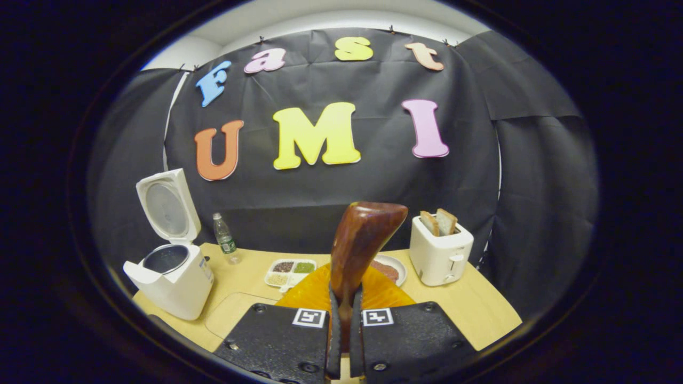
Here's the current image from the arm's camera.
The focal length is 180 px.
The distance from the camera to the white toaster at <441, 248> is 33.4 centimetres.
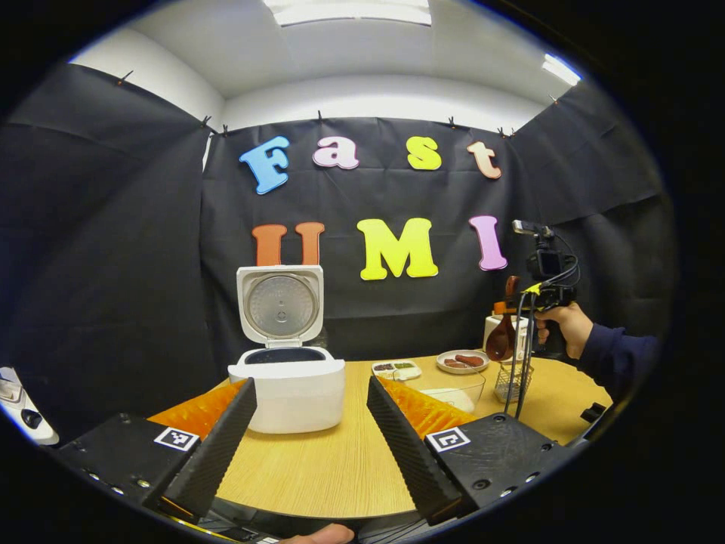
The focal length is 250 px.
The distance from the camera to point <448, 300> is 100.3 centimetres.
